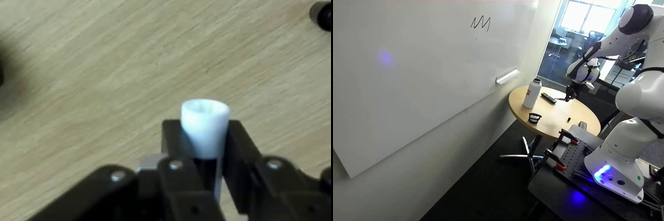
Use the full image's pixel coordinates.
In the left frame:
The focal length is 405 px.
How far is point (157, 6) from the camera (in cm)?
28.0
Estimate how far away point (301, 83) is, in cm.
28.3
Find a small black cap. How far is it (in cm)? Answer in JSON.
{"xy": [329, 15], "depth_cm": 24.0}
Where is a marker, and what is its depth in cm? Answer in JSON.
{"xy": [205, 129], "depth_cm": 15.2}
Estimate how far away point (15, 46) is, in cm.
30.4
